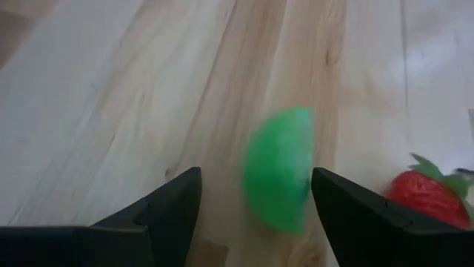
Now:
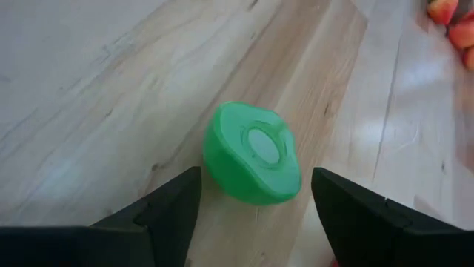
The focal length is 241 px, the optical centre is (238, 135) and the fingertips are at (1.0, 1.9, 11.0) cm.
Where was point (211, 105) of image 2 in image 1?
[203, 98]
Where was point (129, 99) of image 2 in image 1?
[126, 121]
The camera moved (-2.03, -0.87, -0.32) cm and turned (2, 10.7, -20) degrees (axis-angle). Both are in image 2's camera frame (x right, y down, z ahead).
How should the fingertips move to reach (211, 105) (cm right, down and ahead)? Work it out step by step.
Same point in image 1: (203, 98)
Lens distortion: small
Corrected for the turn = (203, 98) rotated by (-2, -10.7, 20) degrees = (171, 87)
Parallax in x = 171 − 211 = -40 px
Pixels from centre = 171 − 238 = -67 px
Depth = (focal length × move right − pixels from centre × move ahead) ÷ parallax = (241 × (-2.03) − (-67) × (-0.32)) ÷ (-40) = (-489.23 − 21.44) ÷ (-40) = -510.67 ÷ (-40) = 12.8 cm
Right of the camera = (x − centre x) × depth ÷ focal length = (211 − 238) × 12.8 ÷ 241 = -1.4 cm
Down from the camera = (y − centre y) × depth ÷ focal length = (105 − 135) × 12.8 ÷ 241 = -1.6 cm
Offset = (right, down, depth) − fingertips = (-1.4, -1.6, 12.8) − (1.0, 1.9, 11.0) = (-2.4, -3.5, 1.8) cm
Between the fingers? no
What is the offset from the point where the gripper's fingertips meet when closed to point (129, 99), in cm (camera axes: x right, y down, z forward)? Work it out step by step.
Same point in image 1: (126, 121)
Lens distortion: small
Corrected for the turn = (126, 121) rotated by (-2, -10.7, 20) degrees = (79, 78)
Parallax in x = 79 − 129 = -50 px
Pixels from centre = 79 − 238 = -159 px
Depth = (focal length × move right − pixels from centre × move ahead) ÷ parallax = (241 × (-2.03) − (-159) × (-0.32)) ÷ (-50) = (-489.23 − 50.88) ÷ (-50) = -540.11 ÷ (-50) = 10.8 cm
Right of the camera = (x − centre x) × depth ÷ focal length = (129 − 238) × 10.8 ÷ 241 = -4.9 cm
Down from the camera = (y − centre y) × depth ÷ focal length = (99 − 135) × 10.8 ÷ 241 = -1.6 cm
Offset = (right, down, depth) − fingertips = (-4.9, -1.6, 10.8) − (1.0, 1.9, 11.0) = (-5.9, -3.5, -0.2) cm
Between the fingers? no
